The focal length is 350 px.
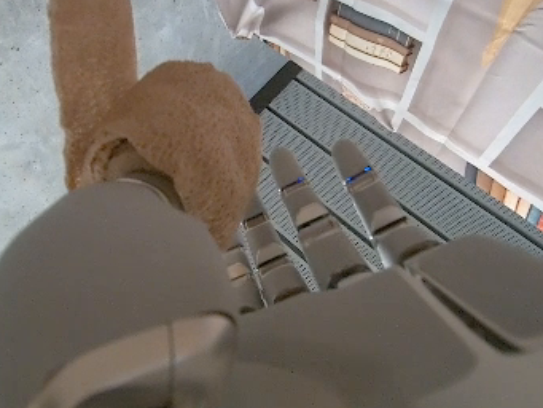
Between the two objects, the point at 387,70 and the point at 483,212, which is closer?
the point at 387,70

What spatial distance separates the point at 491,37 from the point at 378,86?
0.687 feet

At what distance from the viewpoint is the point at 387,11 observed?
0.57 meters

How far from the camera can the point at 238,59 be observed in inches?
53.01

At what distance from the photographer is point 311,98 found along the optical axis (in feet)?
5.24

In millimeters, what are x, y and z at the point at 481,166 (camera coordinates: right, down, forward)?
(351, -58, 637)

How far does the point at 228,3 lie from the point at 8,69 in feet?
1.62

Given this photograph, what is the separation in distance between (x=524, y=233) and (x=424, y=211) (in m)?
0.33

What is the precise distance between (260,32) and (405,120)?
370 millimetres

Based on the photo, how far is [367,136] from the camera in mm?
1522

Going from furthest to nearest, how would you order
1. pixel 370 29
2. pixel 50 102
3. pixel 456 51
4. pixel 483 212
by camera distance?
1. pixel 483 212
2. pixel 50 102
3. pixel 370 29
4. pixel 456 51

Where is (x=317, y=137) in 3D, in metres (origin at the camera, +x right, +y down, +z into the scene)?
(0.186, -0.257, 1.525)

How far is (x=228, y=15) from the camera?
84.5cm

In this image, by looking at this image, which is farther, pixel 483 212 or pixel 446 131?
pixel 483 212

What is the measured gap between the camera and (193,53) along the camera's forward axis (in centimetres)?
111.4

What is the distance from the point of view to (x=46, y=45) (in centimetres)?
72.6

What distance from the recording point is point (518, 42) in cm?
47.0

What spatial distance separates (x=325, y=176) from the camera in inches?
57.38

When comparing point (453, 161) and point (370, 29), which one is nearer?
point (370, 29)

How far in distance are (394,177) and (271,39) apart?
85.1 cm

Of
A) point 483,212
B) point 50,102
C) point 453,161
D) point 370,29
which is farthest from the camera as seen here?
point 483,212

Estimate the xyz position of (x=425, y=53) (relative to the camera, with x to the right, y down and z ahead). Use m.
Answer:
(0.235, -0.214, 0.574)

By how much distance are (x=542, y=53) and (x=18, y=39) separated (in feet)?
2.87
